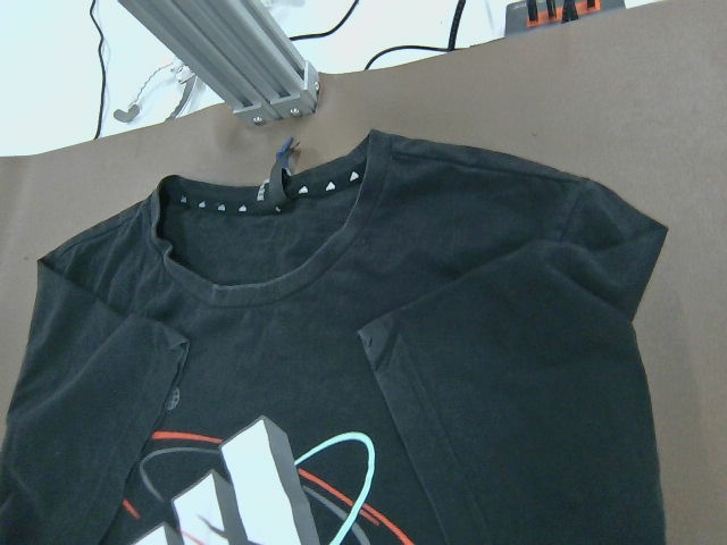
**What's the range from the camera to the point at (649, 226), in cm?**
29.2 cm

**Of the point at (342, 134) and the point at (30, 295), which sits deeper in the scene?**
the point at (30, 295)

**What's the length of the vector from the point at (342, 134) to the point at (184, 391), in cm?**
22.2 cm

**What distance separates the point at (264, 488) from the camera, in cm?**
33.6 cm

